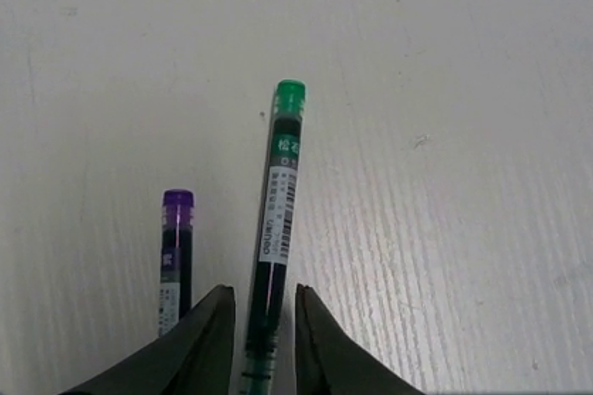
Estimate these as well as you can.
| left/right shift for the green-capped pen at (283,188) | 0.5 cm right. |
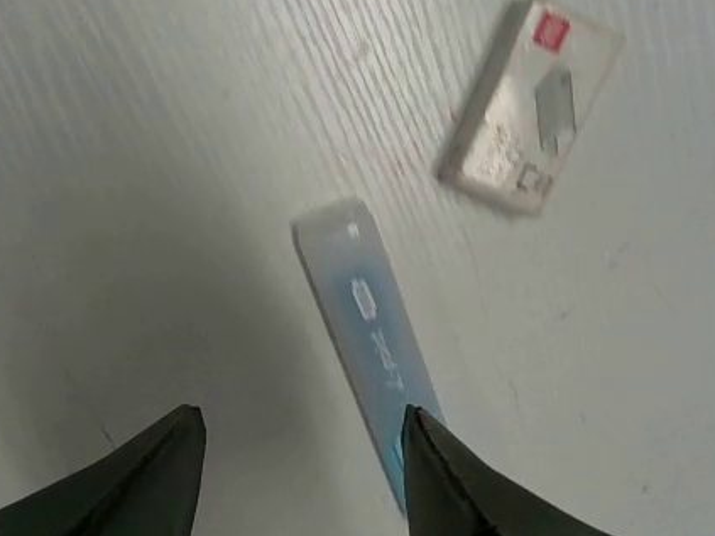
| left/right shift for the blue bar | 2.0 cm right. |
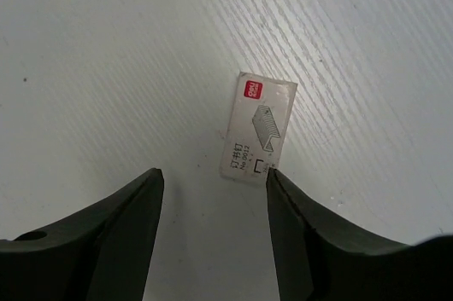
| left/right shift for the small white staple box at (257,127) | 2.1 cm right. |
